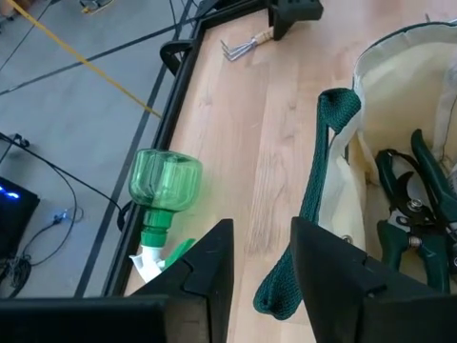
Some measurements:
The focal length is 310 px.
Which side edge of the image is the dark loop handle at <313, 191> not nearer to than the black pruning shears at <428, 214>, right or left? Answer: right
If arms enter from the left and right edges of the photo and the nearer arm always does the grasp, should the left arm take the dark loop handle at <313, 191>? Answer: no
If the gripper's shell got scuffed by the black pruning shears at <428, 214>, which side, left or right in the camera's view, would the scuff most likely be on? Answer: right
